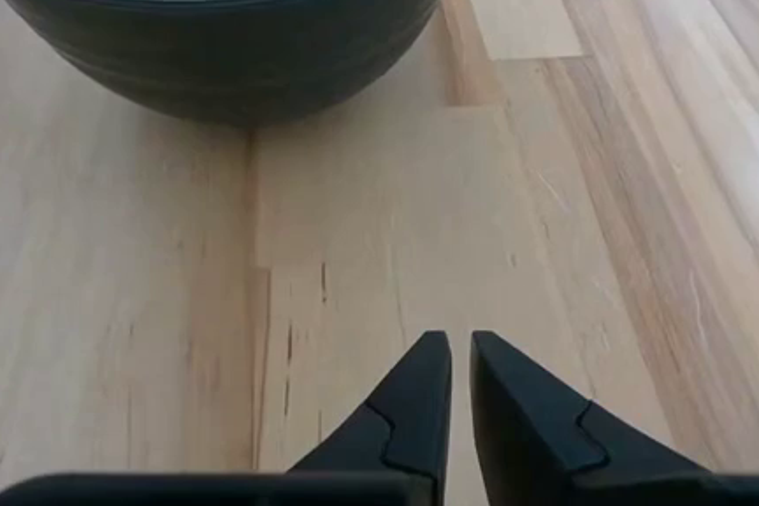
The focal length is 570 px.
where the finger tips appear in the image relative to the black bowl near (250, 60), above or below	Below
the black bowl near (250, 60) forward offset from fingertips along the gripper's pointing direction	6.2 centimetres
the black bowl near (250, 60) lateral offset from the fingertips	Left by 5.4 centimetres
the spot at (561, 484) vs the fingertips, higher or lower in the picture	Lower
